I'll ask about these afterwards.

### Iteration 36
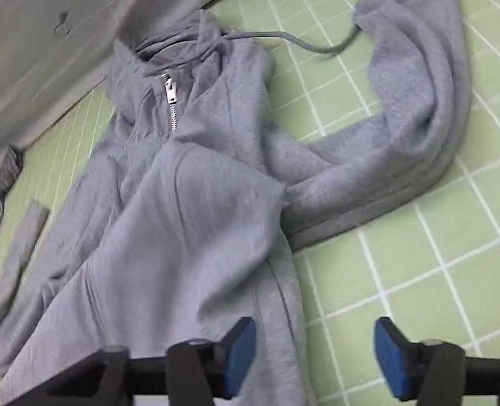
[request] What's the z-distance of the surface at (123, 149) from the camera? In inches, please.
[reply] 18.5 inches

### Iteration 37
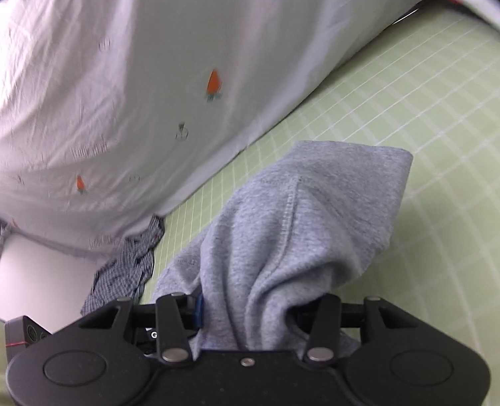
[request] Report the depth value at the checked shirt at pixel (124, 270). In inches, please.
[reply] 28.0 inches
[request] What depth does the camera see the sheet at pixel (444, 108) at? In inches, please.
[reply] 8.7 inches
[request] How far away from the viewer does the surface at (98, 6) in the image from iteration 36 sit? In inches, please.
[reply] 20.3 inches
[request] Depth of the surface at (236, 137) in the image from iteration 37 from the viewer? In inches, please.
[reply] 21.3 inches
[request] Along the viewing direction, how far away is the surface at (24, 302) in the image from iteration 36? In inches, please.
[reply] 18.7 inches
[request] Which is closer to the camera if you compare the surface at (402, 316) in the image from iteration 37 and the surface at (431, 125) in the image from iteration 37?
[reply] the surface at (402, 316) in the image from iteration 37
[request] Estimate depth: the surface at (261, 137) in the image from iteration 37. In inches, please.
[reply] 20.0 inches
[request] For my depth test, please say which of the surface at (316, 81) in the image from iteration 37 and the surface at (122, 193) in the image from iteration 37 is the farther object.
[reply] the surface at (122, 193) in the image from iteration 37
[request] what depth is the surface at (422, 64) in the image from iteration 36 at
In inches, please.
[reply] 11.0 inches
